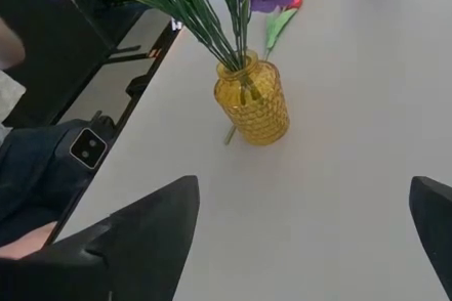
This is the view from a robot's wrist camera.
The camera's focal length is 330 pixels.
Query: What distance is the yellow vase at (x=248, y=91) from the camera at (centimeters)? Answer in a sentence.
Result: Along the camera's viewing axis, the yellow vase at (x=248, y=91) is 33.7 centimeters out.
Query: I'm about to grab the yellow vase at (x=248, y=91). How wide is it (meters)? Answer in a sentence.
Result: Measured across, the yellow vase at (x=248, y=91) comes to 0.064 meters.
